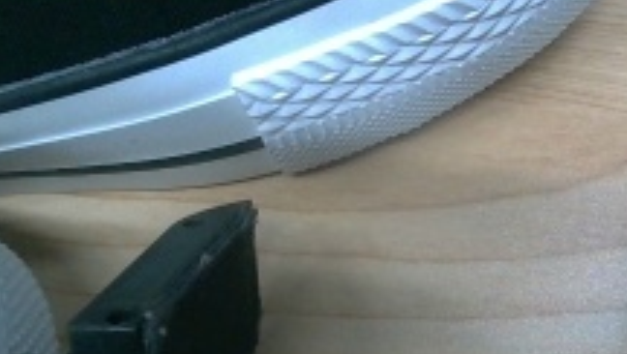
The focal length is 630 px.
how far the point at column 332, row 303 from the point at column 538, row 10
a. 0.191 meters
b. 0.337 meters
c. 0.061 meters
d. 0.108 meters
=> c. 0.061 meters
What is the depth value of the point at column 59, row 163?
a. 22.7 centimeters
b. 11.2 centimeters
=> b. 11.2 centimeters
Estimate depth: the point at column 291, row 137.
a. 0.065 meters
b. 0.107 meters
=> b. 0.107 meters
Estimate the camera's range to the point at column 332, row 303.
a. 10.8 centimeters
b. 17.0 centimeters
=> a. 10.8 centimeters
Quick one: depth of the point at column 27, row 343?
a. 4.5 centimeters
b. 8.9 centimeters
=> b. 8.9 centimeters
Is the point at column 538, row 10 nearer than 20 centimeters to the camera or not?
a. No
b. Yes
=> b. Yes
